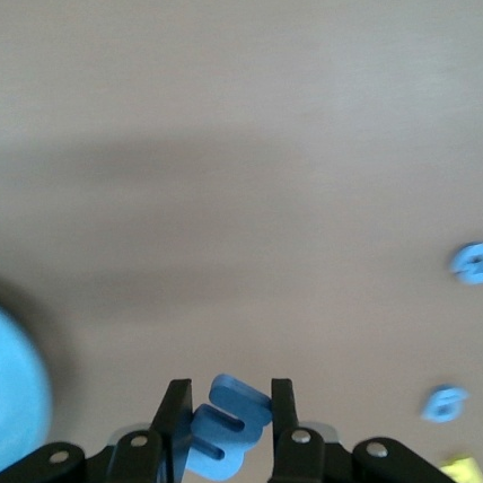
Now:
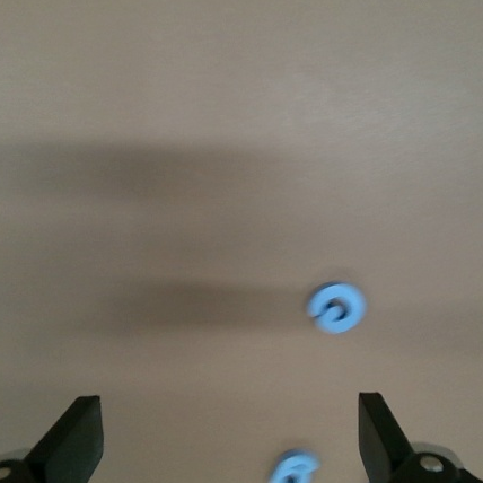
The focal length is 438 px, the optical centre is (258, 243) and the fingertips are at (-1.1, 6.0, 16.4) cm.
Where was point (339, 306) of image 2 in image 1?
[481, 261]
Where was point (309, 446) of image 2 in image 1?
[456, 380]
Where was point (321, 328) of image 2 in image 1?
[463, 281]
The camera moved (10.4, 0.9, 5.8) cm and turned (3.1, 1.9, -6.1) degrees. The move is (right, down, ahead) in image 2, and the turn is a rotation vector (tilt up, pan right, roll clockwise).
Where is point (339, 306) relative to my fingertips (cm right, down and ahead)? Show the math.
Match in image 1: (481, 261)
Lens distortion: small
With the camera's turn undone = (481, 261) rotated by (-3.1, -1.9, 6.1) degrees = (460, 307)
Disparity in x = 460 - 339 = 121 px
Pixels from centre = 460 - 258 = 202 px
Depth = (focal length × move right - pixels from centre × move ahead) / disparity = (438 × 10.4 - 202 × 5.8) / 121 = (4555.2 - 1171.6) / 121 = 3383.6 / 121 = 28.0 cm
Right of the camera = (x - centre x) × depth / focal length = (339 - 258) × 28.0 / 438 = 5.2 cm
Down from the camera = (y - centre y) × depth / focal length = (306 - 243) × 28.0 / 438 = 4.0 cm
From the fingertips = (right, down, depth) - fingertips = (5.2, 4.0, 28.0) - (-1.1, 6.0, 16.4) = (6.3, -2.0, 11.6) cm
Between the fingers? no
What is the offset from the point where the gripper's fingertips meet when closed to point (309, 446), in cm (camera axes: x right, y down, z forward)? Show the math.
Match in image 1: (456, 380)
Lens distortion: small
With the camera's turn undone = (456, 380) rotated by (-3.1, -1.9, 6.1) degrees = (426, 424)
Disparity in x = 426 - 309 = 117 px
Pixels from centre = 426 - 258 = 168 px
Depth = (focal length × move right - pixels from centre × move ahead) / disparity = (438 × 10.4 - 168 × 5.8) / 117 = (4555.2 - 974.4) / 117 = 3580.8 / 117 = 30.6 cm
Right of the camera = (x - centre x) × depth / focal length = (309 - 258) × 30.6 / 438 = 3.6 cm
Down from the camera = (y - centre y) × depth / focal length = (446 - 243) × 30.6 / 438 = 14.2 cm
From the fingertips = (right, down, depth) - fingertips = (3.6, 14.2, 30.6) - (-1.1, 6.0, 16.4) = (4.7, 8.2, 14.2) cm
Between the fingers? no
